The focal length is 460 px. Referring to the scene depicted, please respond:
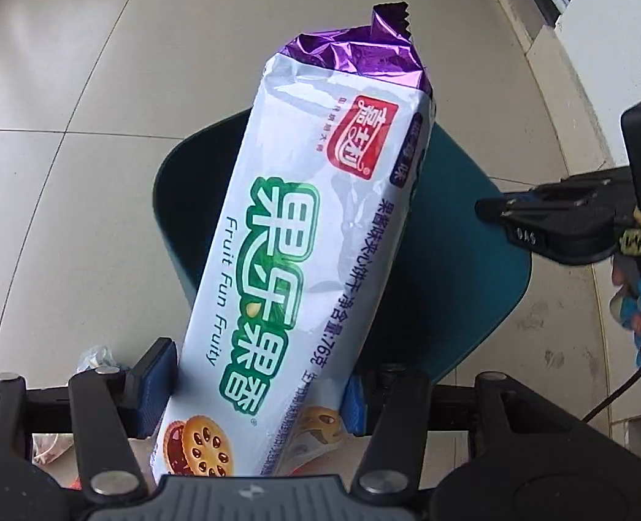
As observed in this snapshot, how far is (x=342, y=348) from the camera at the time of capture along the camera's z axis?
0.364ft

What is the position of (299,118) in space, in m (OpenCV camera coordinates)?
(-0.005, -0.035, 0.110)

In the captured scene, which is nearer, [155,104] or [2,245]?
[2,245]

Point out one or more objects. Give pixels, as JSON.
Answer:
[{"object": "dark teal bin", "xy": [468, 258]}]

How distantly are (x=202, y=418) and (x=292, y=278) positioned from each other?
2.01 inches

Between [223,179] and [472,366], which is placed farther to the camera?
[472,366]

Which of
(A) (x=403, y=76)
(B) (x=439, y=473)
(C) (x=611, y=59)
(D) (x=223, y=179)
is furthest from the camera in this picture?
(C) (x=611, y=59)

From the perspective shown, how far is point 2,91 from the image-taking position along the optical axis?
636mm

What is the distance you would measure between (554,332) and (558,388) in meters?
0.084

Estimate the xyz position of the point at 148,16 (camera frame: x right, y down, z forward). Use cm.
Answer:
(-33.0, -48.7, 76.5)

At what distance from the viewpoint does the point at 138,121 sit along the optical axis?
650mm

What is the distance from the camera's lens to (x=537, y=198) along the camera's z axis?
0.965 ft

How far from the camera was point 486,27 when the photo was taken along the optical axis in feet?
3.038

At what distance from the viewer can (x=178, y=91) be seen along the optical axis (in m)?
0.689

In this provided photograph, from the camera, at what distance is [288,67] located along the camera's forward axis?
0.367 feet

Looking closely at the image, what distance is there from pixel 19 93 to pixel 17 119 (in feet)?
0.223

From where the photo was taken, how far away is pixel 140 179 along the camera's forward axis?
608 millimetres

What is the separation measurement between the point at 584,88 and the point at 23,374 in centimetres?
102.4
